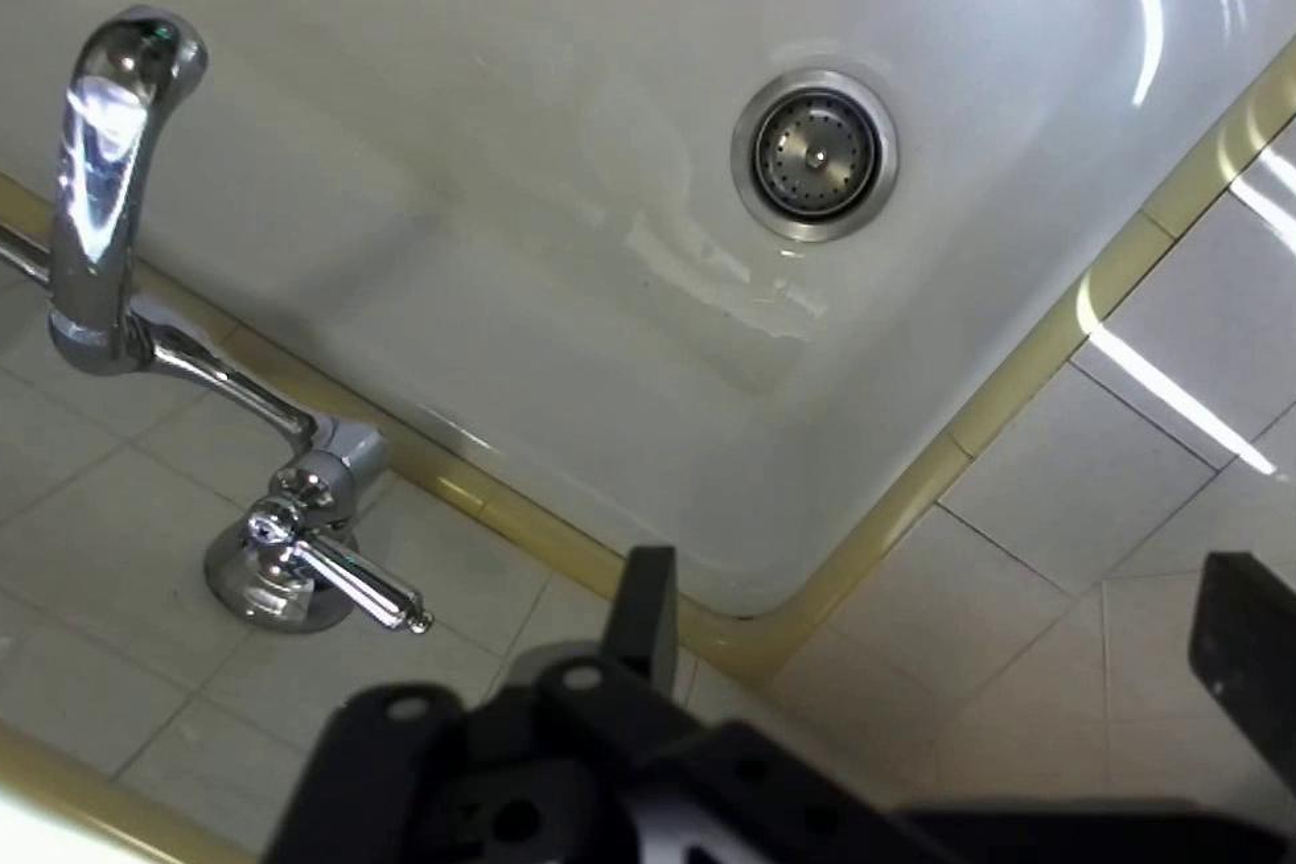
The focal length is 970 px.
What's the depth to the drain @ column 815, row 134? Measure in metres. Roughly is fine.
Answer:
0.65 m.
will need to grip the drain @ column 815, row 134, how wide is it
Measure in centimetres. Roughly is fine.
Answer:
11 cm.
